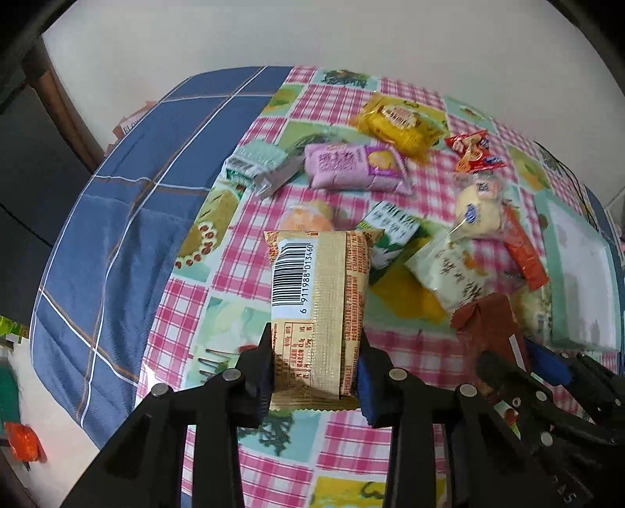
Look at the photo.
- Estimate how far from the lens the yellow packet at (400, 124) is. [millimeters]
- approximately 227 mm
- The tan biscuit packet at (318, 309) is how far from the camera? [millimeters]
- approximately 99 mm
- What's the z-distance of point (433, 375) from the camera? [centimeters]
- approximately 16.8 cm
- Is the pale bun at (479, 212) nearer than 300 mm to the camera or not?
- yep
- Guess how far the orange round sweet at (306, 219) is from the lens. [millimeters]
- approximately 183 mm
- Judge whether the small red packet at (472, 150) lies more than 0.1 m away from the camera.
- yep
